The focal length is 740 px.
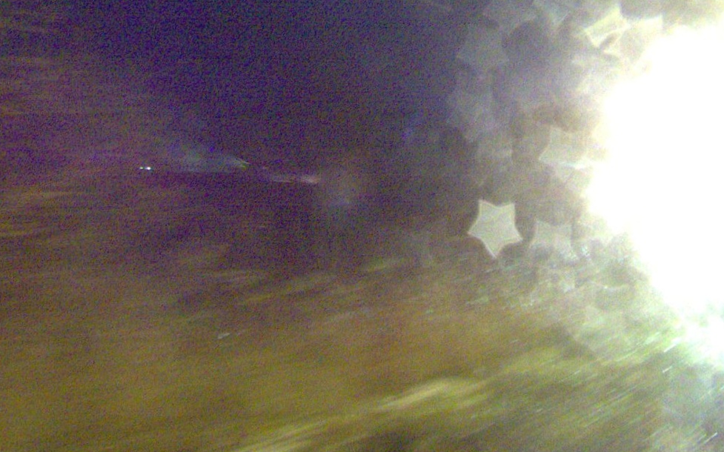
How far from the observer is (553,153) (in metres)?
25.5

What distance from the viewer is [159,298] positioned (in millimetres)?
37327

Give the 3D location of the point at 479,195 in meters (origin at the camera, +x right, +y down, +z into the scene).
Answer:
(3.85, -0.95, 23.78)

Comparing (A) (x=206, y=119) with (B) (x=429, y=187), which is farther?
(A) (x=206, y=119)

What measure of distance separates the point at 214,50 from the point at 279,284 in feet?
91.6

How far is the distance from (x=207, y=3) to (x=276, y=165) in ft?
69.0

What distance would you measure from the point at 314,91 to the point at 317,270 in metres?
6.80

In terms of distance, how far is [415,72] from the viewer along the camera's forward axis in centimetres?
6125

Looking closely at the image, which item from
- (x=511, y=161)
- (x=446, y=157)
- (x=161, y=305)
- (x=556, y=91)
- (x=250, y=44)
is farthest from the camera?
(x=250, y=44)

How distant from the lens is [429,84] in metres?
60.9

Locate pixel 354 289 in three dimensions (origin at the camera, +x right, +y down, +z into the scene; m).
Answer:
(-0.22, 2.24, 27.75)

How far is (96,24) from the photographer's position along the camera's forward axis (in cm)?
984

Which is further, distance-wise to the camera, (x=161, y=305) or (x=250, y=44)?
(x=250, y=44)

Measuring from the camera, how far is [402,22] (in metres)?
61.9

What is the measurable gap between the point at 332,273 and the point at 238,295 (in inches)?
162

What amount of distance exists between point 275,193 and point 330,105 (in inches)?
168

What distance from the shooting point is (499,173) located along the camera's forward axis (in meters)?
26.8

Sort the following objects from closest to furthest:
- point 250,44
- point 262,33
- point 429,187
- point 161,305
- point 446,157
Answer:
point 161,305, point 429,187, point 446,157, point 250,44, point 262,33

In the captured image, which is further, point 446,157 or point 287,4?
point 287,4

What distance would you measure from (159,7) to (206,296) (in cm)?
1810

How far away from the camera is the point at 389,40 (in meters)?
58.9

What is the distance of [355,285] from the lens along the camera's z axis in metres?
27.3

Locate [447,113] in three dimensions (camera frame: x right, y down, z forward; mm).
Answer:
(4836, -6084, 40912)
